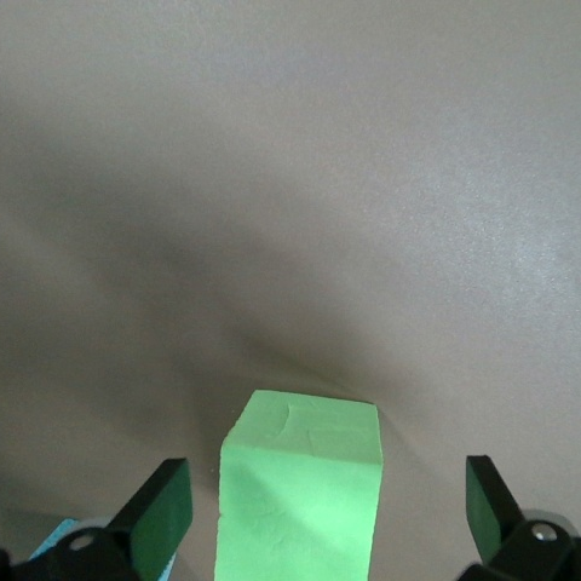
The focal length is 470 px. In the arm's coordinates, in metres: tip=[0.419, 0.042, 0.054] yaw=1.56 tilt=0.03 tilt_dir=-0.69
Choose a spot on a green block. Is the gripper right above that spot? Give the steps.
Green block: pixel (299, 496)
Spot straight below the gripper: (331, 444)
Offset right in the picture ~ -0.012 m
Offset up in the picture ~ -0.016 m
Picture right, in the arm's axes = (cos(yaw), sin(yaw)) = (cos(1.56), sin(1.56)) = (0.011, 1.000)
Picture up, in the arm's axes = (-sin(yaw), cos(yaw)) = (-1.000, 0.011)
Move = offset right * picture right + offset up * picture up = -0.012 * (0.011, 1.000) + (-0.016) * (-1.000, 0.011) = (0.016, -0.012) m
New position = tip + move = (0.419, 0.042) + (0.016, -0.012) = (0.435, 0.030) m
Distance to move = sqrt(0.016**2 + (-0.012)**2) = 0.02000 m
Lined up (within 0.02 m)? 0.02000 >= 0.02, so no
